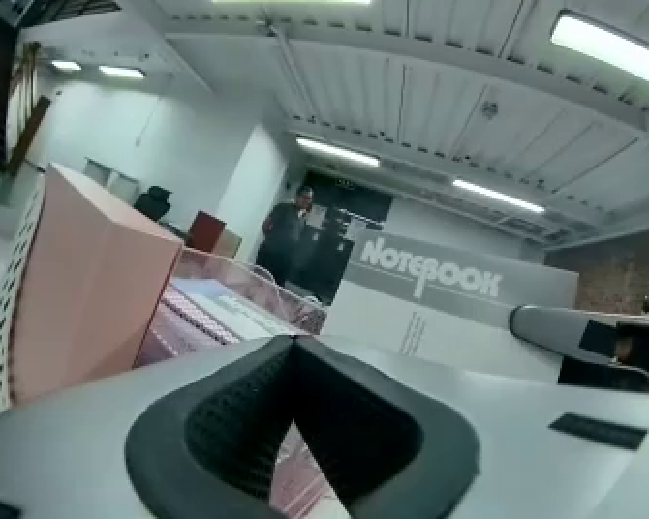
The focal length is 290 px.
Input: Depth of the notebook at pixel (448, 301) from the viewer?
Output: 24cm
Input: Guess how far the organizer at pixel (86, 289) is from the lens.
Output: 15cm
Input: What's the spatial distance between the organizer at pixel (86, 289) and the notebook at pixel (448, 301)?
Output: 26cm
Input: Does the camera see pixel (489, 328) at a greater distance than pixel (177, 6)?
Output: no
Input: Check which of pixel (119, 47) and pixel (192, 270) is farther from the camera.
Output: pixel (119, 47)
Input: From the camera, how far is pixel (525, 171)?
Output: 318cm
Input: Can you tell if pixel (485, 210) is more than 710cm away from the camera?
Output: no
